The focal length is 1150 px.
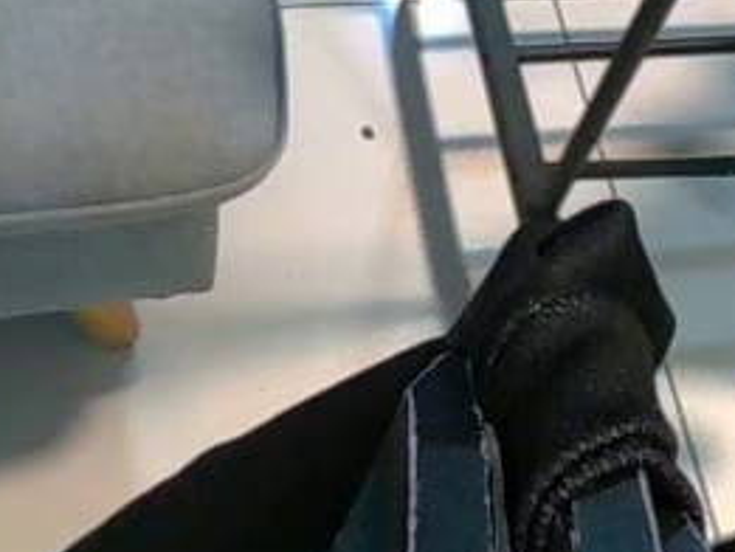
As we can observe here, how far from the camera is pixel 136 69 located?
546mm

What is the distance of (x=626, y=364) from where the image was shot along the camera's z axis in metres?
0.093

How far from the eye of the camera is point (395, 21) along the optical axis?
1035 millimetres

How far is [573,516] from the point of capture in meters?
0.081

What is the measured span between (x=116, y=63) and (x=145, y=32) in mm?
23

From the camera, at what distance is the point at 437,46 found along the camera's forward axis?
1.023 m

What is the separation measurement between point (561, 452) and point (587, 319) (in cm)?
1.4

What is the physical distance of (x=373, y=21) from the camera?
40.59 inches

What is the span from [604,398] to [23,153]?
0.479 meters

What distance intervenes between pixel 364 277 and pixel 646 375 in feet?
2.621

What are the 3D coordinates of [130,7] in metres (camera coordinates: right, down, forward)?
(-0.116, -0.132, 0.558)

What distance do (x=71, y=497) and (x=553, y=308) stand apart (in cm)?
74.4

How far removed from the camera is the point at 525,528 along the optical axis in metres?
0.081

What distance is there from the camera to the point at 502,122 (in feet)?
2.698

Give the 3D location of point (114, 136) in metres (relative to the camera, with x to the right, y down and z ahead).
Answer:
(-0.119, -0.066, 0.538)

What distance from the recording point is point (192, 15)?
56.5 centimetres

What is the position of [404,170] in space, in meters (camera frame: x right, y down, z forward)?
(0.030, -0.089, 0.951)
